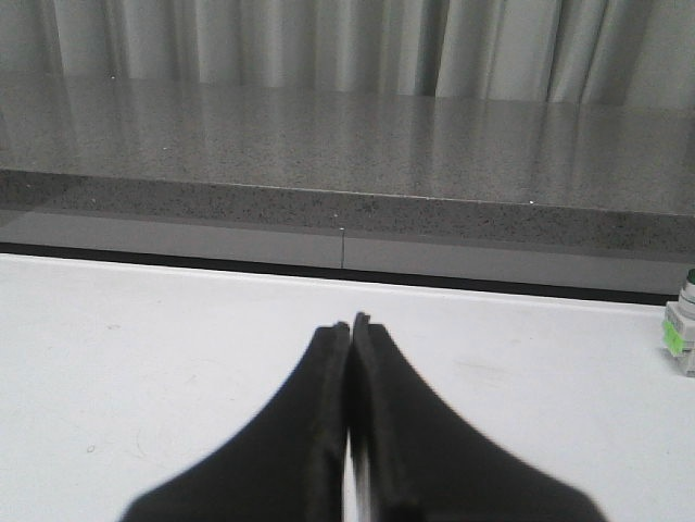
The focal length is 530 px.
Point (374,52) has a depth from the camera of 111.3 cm.
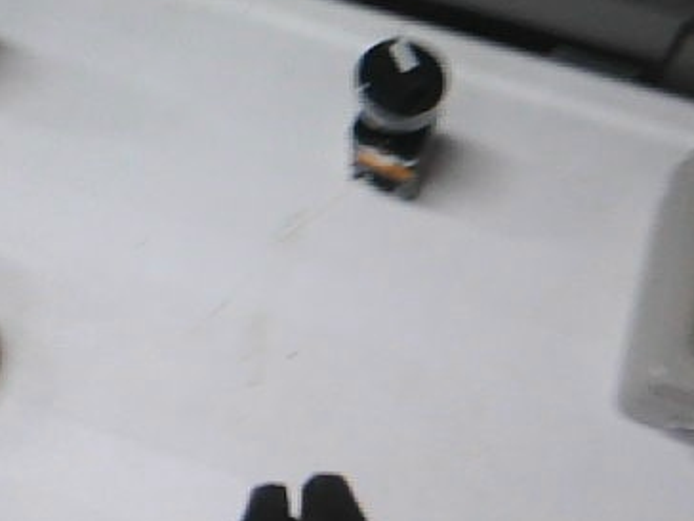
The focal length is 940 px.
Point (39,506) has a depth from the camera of 34.5 cm.
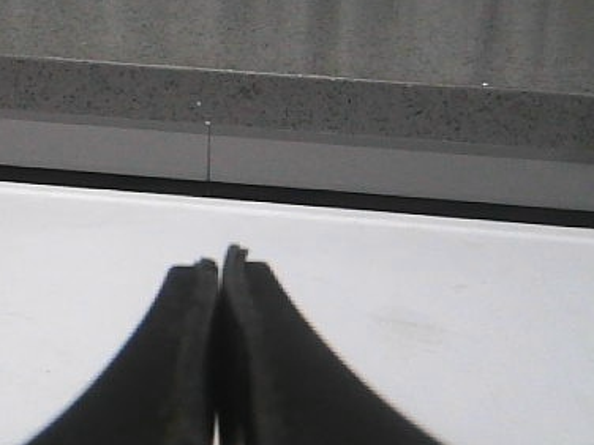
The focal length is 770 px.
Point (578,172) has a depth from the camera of 54.3 cm.
